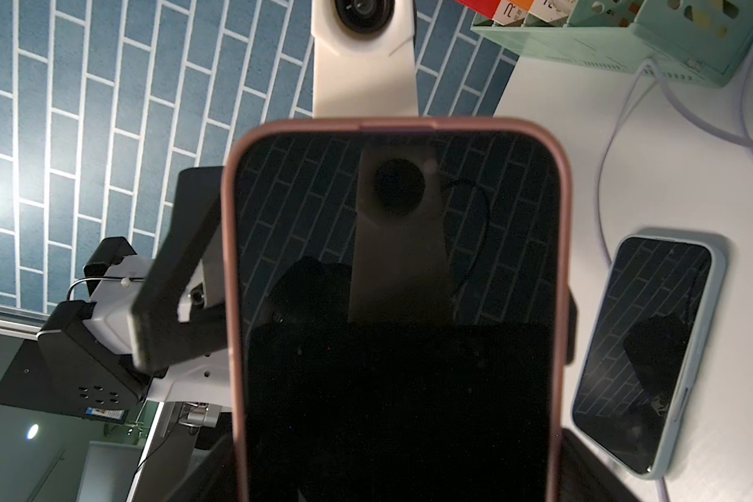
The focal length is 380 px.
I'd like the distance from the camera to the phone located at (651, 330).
26.2 cm
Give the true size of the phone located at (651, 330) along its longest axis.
14.9 cm
